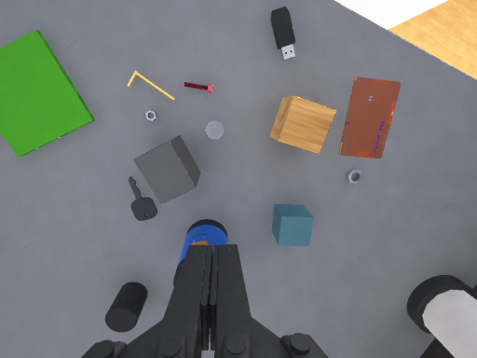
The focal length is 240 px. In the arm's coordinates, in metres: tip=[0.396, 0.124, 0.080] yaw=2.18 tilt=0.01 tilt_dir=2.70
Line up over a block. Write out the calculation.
Block: at (169, 170)
Going straight down, the gripper lands at: (218, 167)
Error right in the picture: about -0.044 m
Error up in the picture: about 0.010 m
Picture right, in the arm's axes = (cos(yaw), sin(yaw)) = (cos(2.18), sin(2.18)) = (-0.572, 0.820)
Picture up, in the arm's axes = (-sin(yaw), cos(yaw)) = (-0.820, -0.572)
Move = error right * picture right + error up * picture up = -0.044 * (-0.572, 0.820) + 0.010 * (-0.820, -0.572) = (0.017, -0.042) m
Target = tip + move = (0.396, 0.124) + (0.017, -0.042) = (0.413, 0.082) m
Length of the move = sqrt(0.017^2 + (-0.042)^2) = 0.045 m
Lined up before moving (within 0.02 m)? 0.045 >= 0.02, so no
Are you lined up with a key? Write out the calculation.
Key: at (142, 204)
Going straight down, the gripper lands at: (218, 167)
Error right in the picture: about -0.088 m
Error up in the picture: about -0.044 m
Picture right, in the arm's axes = (cos(yaw), sin(yaw)) = (cos(2.18), sin(2.18)) = (-0.572, 0.820)
Picture up, in the arm's axes = (-sin(yaw), cos(yaw)) = (-0.820, -0.572)
Move = error right * picture right + error up * picture up = -0.088 * (-0.572, 0.820) + (-0.044) * (-0.820, -0.572) = (0.086, -0.047) m
Target = tip + move = (0.396, 0.124) + (0.086, -0.047) = (0.482, 0.077) m
Length of the move = sqrt(0.086^2 + (-0.047)^2) = 0.098 m
Lined up (within 0.02 m)? 0.098 >= 0.02, so no
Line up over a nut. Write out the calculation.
Nut: at (148, 117)
Going straight down, the gripper lands at: (218, 167)
Error right in the picture: about -0.073 m
Error up in the picture: about 0.055 m
Picture right, in the arm's axes = (cos(yaw), sin(yaw)) = (cos(2.18), sin(2.18)) = (-0.572, 0.820)
Picture up, in the arm's axes = (-sin(yaw), cos(yaw)) = (-0.820, -0.572)
Move = error right * picture right + error up * picture up = -0.073 * (-0.572, 0.820) + 0.055 * (-0.820, -0.572) = (-0.003, -0.091) m
Target = tip + move = (0.396, 0.124) + (-0.003, -0.091) = (0.393, 0.033) m
Length of the move = sqrt((-0.003)^2 + (-0.091)^2) = 0.091 m
Lined up before moving (within 0.02 m)? 0.091 >= 0.02, so no
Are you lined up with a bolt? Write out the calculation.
Bolt: at (199, 87)
Going straight down, the gripper lands at: (218, 167)
Error right in the picture: about -0.018 m
Error up in the picture: about 0.086 m
Picture right, in the arm's axes = (cos(yaw), sin(yaw)) = (cos(2.18), sin(2.18)) = (-0.572, 0.820)
Picture up, in the arm's axes = (-sin(yaw), cos(yaw)) = (-0.820, -0.572)
Move = error right * picture right + error up * picture up = -0.018 * (-0.572, 0.820) + 0.086 * (-0.820, -0.572) = (-0.060, -0.064) m
Target = tip + move = (0.396, 0.124) + (-0.060, -0.064) = (0.336, 0.060) m
Length of the move = sqrt((-0.060)^2 + (-0.064)^2) = 0.088 m
Lined up (within 0.02 m)? 0.088 >= 0.02, so no
